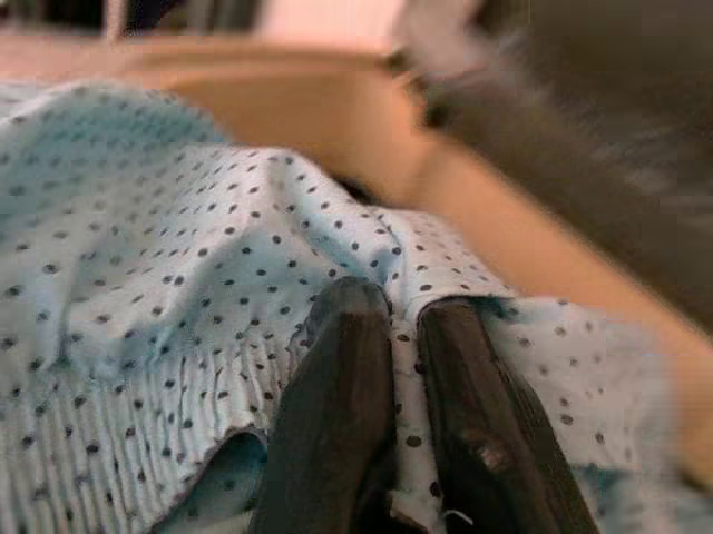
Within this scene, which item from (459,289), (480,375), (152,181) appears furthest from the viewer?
(152,181)

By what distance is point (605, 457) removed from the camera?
8.8 cm

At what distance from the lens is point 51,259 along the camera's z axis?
3.61 inches

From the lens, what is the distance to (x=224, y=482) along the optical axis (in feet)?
0.262

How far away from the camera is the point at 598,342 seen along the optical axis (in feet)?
0.335

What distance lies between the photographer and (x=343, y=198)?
0.115m

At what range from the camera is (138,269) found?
10.1 cm

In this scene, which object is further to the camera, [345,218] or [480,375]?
[345,218]

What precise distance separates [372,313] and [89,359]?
0.053 m

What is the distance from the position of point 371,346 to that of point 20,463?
60mm

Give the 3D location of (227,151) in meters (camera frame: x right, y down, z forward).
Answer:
(-0.037, -0.031, 0.129)

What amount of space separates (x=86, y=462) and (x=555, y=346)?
92mm

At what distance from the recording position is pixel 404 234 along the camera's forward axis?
0.341 feet

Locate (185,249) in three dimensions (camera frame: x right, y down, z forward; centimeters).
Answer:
(-3.9, -0.3, 10.3)

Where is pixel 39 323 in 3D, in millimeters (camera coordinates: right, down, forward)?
(-59, 12, 85)

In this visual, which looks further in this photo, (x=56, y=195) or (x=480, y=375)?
(x=56, y=195)

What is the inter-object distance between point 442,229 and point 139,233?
0.074 m

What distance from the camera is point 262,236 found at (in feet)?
0.341

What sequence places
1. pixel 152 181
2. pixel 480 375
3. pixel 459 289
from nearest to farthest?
pixel 480 375 → pixel 459 289 → pixel 152 181

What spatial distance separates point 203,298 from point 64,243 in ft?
0.105

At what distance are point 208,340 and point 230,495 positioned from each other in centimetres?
3.0

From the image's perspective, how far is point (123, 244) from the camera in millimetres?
105
